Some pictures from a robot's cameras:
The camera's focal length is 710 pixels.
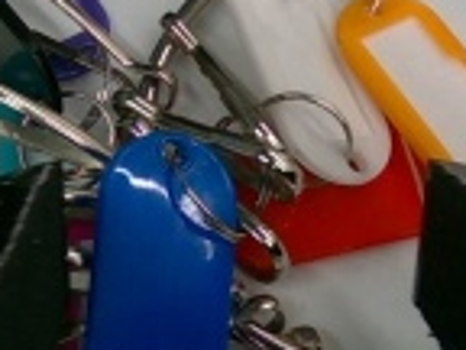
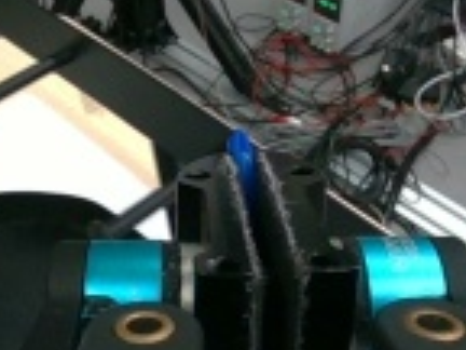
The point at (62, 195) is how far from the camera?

38.1 centimeters

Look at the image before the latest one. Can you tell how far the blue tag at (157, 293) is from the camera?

9.7 centimeters

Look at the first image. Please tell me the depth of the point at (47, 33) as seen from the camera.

13.6 centimeters

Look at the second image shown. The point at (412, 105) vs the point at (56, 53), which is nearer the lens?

The point at (56, 53)

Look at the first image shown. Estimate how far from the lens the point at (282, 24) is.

12.0 centimeters

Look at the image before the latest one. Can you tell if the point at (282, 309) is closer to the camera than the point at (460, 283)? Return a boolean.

False

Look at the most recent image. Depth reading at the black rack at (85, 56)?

20.8 centimeters

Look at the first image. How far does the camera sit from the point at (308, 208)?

11.9 centimeters

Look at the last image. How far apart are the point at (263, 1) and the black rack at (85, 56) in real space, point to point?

153.6 centimeters

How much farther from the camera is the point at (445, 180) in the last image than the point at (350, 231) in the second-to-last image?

118.1 centimeters

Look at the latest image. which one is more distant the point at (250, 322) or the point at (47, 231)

The point at (47, 231)

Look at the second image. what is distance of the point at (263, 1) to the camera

169.4 centimeters

